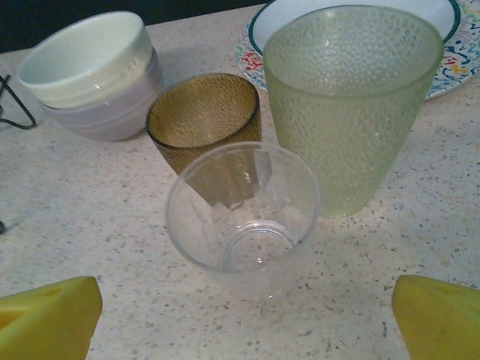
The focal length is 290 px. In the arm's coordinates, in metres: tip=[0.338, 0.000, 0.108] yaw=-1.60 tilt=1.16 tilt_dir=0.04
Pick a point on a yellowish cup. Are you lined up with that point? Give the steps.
Yellowish cup: pixel (352, 105)
Going straight down, the gripper lands at: (272, 350)
Error right in the image: about 0.047 m
Error up in the image: about 0.066 m
Image right, in the arm's axes = (cos(yaw), sin(yaw)) = (cos(-1.60), sin(-1.60)) = (-0.029, -1.000)
Image up, in the arm's axes = (-sin(yaw), cos(yaw)) = (1.000, -0.029)
Move = error right * image right + error up * image up = 0.047 * (-0.029, -1.000) + 0.066 * (1.000, -0.029) = (0.065, -0.049) m
New position = tip + move = (0.338, 0.000) + (0.065, -0.049) = (0.403, -0.049) m
Length of the move = sqrt(0.065^2 + (-0.049)^2) = 0.081 m
Lined up (within 0.02 m)? 0.081 >= 0.02, so no
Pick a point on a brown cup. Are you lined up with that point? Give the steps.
Brown cup: pixel (205, 124)
Going straight down, the gripper lands at: (272, 350)
Error right in the image: about -0.036 m
Error up in the image: about 0.141 m
Image right, in the arm's axes = (cos(yaw), sin(yaw)) = (cos(-1.60), sin(-1.60)) = (-0.029, -1.000)
Image up, in the arm's axes = (-sin(yaw), cos(yaw)) = (1.000, -0.029)
Move = error right * image right + error up * image up = -0.036 * (-0.029, -1.000) + 0.141 * (1.000, -0.029) = (0.142, 0.032) m
New position = tip + move = (0.338, 0.000) + (0.142, 0.032) = (0.480, 0.032) m
Length of the move = sqrt(0.142^2 + 0.032^2) = 0.146 m
Lined up (within 0.02 m)? 0.146 >= 0.02, so no
